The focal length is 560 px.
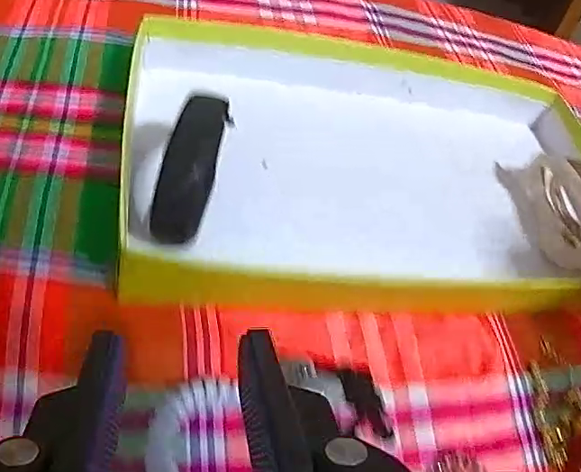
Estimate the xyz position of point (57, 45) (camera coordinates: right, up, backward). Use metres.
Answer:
(-0.129, 0.107, -0.278)

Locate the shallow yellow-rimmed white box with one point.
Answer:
(335, 292)

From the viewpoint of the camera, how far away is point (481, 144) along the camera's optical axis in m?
0.328

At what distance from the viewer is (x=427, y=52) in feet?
1.260

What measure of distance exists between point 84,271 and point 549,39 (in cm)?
48.4

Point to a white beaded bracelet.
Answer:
(196, 458)

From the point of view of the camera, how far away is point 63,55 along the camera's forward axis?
10.78 inches

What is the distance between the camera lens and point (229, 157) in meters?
0.259

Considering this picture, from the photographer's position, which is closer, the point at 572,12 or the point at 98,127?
the point at 98,127

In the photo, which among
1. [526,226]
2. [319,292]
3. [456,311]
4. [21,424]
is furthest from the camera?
[526,226]

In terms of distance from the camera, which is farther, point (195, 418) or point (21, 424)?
point (195, 418)

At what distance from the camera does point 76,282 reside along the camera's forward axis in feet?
0.649

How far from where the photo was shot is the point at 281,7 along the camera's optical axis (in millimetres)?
366

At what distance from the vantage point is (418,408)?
0.210m

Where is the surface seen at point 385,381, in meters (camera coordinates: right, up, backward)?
(0.039, -0.057, -0.214)

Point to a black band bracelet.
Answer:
(188, 171)

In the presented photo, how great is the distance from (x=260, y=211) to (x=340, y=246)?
3.9 cm

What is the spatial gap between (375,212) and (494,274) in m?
0.070

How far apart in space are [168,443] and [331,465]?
102 mm

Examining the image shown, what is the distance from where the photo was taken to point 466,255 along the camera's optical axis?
26.7 cm
